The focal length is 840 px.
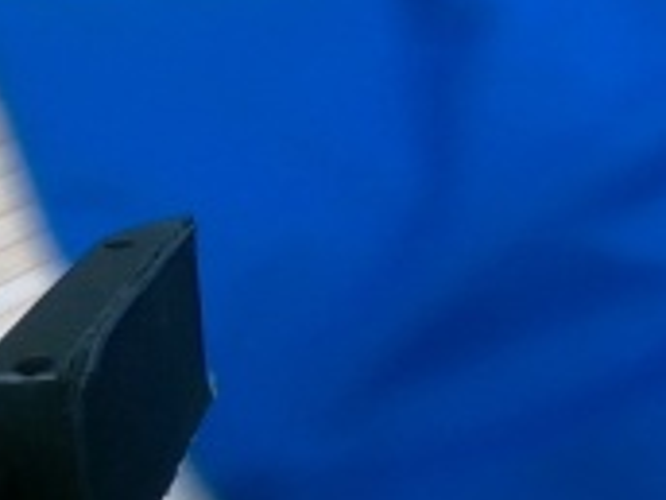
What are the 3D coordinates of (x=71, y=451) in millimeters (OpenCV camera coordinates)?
(-20, 16, 68)

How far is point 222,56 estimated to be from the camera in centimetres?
17.7

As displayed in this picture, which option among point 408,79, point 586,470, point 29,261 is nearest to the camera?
point 586,470

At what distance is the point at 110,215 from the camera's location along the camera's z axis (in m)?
0.16

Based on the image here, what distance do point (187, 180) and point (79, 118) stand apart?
0.090 ft

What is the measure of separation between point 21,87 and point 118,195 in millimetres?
36

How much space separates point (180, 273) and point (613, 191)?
0.315 feet

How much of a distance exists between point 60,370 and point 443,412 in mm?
80

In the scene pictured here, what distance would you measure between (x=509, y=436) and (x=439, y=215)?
0.142 ft

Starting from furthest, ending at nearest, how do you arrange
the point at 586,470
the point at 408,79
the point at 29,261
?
the point at 408,79 > the point at 29,261 > the point at 586,470

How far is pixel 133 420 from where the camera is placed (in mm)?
78

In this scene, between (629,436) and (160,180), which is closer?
(629,436)

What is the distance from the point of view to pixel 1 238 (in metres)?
0.15

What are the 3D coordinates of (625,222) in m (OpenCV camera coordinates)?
(0.054, -0.005, 0.153)

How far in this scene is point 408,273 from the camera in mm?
149

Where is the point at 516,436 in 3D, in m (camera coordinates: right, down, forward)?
(0.029, 0.029, 0.132)

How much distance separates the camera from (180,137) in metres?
0.17

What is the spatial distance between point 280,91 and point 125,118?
0.102ft

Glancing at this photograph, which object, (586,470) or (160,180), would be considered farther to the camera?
(160,180)

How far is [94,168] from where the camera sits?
162 mm

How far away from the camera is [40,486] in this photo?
6.8cm

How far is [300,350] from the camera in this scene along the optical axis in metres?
0.14

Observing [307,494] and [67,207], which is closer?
[307,494]
